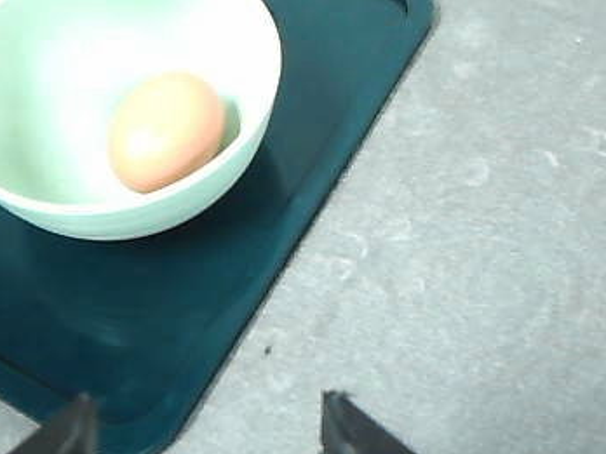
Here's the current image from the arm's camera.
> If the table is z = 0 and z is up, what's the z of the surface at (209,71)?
29 mm
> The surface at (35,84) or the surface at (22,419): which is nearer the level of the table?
The surface at (22,419)
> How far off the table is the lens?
283 mm
